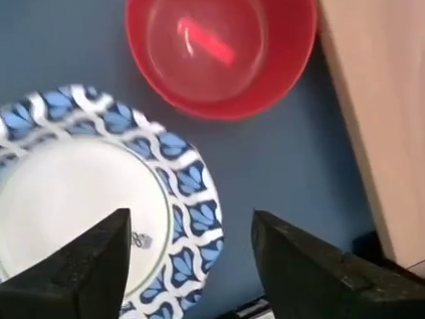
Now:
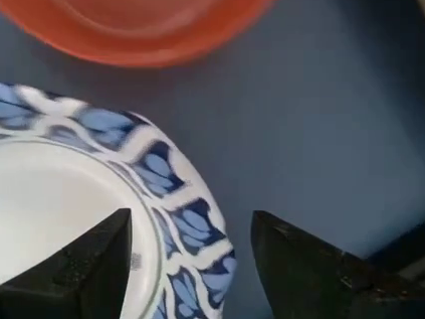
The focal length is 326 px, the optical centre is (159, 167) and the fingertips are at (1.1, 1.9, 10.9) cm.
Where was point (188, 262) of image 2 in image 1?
[191, 242]
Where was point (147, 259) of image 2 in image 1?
[156, 242]
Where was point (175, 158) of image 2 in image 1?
[204, 173]
